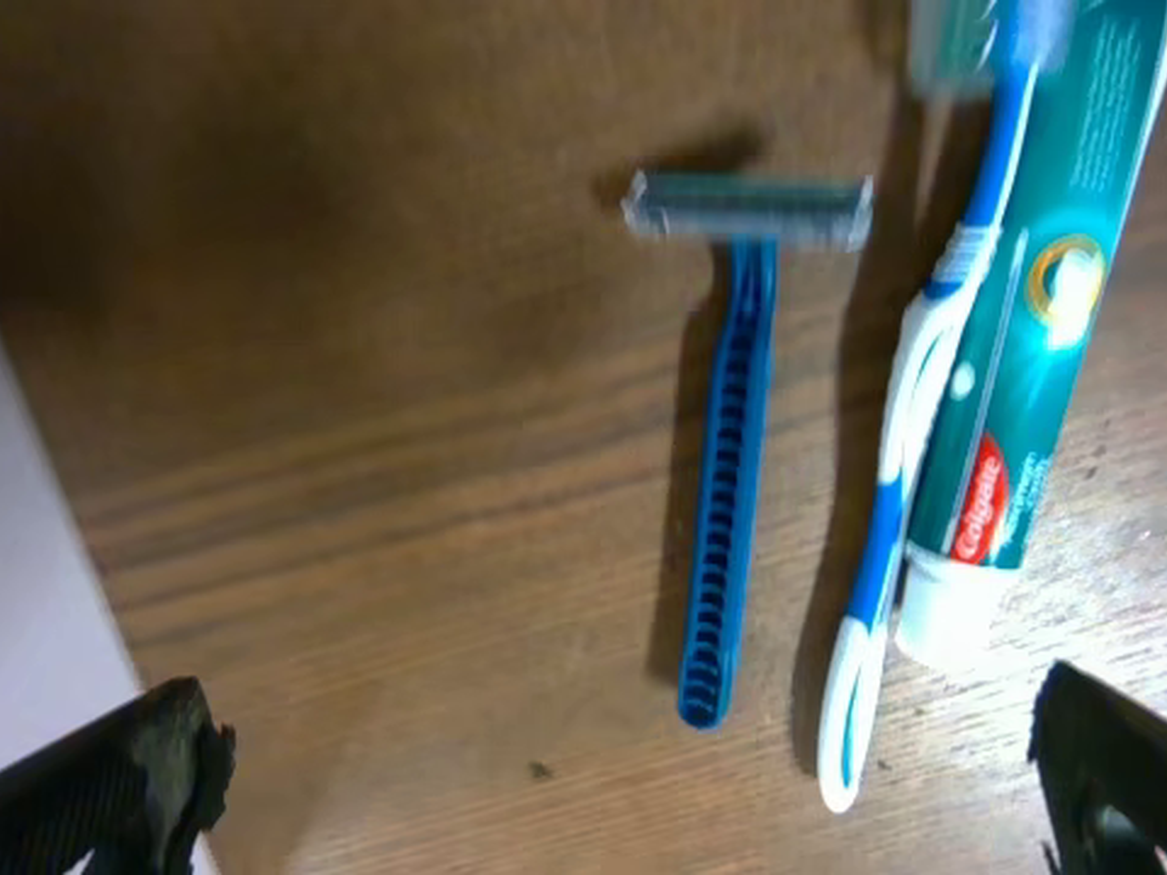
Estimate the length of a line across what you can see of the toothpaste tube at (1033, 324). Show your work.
True size ≈ 2.1 cm
Edge pixels: (976, 308), (1086, 340)
Apparent size = √((1086 - 976)² + (340 - 308)²) = 115 px
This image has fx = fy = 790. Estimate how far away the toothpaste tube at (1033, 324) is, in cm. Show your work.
Depth = focal length · true size / apparent size = 790 · 2.1 / 115 = 14.4 cm
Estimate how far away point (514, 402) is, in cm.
16.5
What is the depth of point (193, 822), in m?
0.088
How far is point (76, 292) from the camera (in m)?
0.158
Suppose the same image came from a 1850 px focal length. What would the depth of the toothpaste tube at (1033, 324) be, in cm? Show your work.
Depth = focal length · true size / apparent size = 1850 · 2.1 / 115 = 33.8 cm
